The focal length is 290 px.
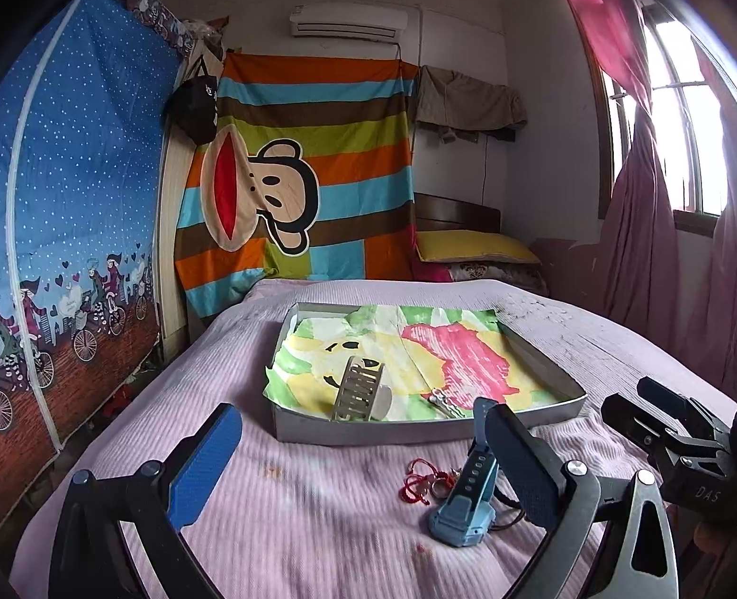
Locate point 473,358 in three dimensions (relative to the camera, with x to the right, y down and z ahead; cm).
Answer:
(15.3, 8.4, 39.8)

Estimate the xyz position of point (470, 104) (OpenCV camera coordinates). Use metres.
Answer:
(0.685, -1.334, 1.561)

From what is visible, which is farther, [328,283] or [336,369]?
[328,283]

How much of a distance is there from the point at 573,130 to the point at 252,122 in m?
1.805

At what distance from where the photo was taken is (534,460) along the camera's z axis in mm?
63

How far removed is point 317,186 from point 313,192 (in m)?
0.038

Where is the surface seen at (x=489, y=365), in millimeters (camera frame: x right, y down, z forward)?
(174, 91, 383)

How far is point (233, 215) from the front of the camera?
1263mm

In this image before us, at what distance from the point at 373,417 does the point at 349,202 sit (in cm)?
150.6

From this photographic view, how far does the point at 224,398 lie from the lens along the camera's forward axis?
0.219 metres

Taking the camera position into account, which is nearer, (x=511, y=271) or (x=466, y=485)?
(x=466, y=485)

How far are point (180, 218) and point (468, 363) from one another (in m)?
1.421

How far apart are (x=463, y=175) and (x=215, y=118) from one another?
153.1 cm

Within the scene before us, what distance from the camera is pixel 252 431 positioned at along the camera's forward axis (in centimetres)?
19.9

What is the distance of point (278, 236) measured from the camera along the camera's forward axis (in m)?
1.397

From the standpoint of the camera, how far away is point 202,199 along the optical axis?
48.25 inches

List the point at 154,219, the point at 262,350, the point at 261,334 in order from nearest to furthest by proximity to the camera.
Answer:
the point at 262,350, the point at 261,334, the point at 154,219

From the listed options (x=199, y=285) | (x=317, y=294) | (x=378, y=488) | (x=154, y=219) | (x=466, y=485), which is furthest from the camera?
(x=199, y=285)

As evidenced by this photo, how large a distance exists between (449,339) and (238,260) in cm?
110.4

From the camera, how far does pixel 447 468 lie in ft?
0.706

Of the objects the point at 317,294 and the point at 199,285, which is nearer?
the point at 317,294

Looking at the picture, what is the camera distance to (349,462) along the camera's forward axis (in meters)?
0.205

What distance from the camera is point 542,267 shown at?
146.3cm
